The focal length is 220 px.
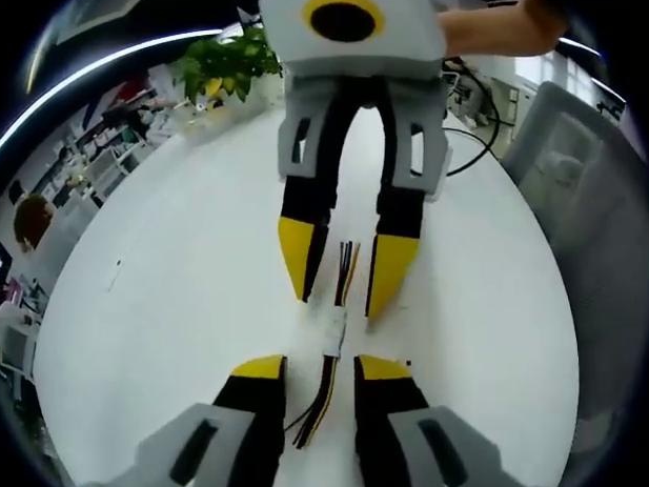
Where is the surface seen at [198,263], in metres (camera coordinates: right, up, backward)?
(-0.135, -0.020, -0.209)

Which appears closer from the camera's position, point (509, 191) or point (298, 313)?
point (298, 313)

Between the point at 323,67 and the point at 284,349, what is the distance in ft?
0.566

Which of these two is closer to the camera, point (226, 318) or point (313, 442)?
point (313, 442)

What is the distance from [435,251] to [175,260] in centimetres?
27.6

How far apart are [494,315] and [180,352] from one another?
0.843 feet

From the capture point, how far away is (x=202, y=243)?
0.229m

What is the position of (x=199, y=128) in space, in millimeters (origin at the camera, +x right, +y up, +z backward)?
(-367, 342, -515)

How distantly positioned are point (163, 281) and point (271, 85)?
2.003 feet

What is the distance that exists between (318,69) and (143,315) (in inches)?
10.76

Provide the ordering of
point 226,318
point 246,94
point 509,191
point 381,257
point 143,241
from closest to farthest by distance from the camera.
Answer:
point 381,257 → point 226,318 → point 509,191 → point 143,241 → point 246,94

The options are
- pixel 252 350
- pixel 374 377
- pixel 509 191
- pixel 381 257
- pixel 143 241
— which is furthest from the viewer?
pixel 143 241

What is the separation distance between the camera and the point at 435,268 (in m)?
0.159

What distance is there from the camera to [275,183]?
27.7cm

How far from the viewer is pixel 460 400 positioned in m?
0.094

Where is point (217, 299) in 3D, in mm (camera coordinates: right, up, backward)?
(-95, -48, -176)

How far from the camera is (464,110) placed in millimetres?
2068

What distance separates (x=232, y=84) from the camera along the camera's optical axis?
446mm

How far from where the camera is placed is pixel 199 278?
196 mm

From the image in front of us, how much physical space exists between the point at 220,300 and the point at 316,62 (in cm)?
18.7

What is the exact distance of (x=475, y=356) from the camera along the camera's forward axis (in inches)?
4.31

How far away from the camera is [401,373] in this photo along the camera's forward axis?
0.080m
